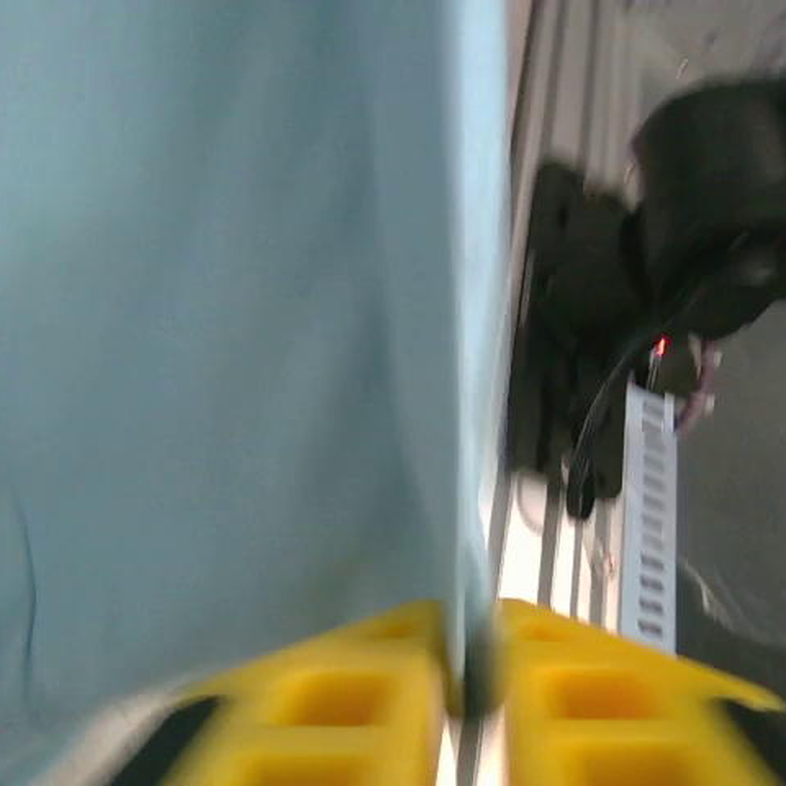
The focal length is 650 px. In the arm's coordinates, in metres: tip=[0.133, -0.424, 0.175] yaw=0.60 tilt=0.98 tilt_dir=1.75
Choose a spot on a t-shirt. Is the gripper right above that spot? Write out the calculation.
T-shirt: at (190, 328)
Where the gripper would land: (232, 655)
Gap right in the picture ~ -0.032 m
Gap up in the picture ~ 0.113 m
Picture right, in the arm's axes = (cos(yaw), sin(yaw)) = (cos(0.60), sin(0.60)) = (0.825, 0.565)
Picture up, in the arm's axes = (-sin(yaw), cos(yaw)) = (-0.565, 0.825)
Move = gap right * picture right + gap up * picture up = -0.032 * (0.825, 0.565) + 0.113 * (-0.565, 0.825) = (-0.090, 0.075) m
Goal = tip + move = (0.133, -0.424) + (-0.090, 0.075) = (0.043, -0.349) m
Length of the move = sqrt((-0.090)**2 + 0.075**2) = 0.117 m
Lined up (within 0.02 m)? 0.117 >= 0.02, so no
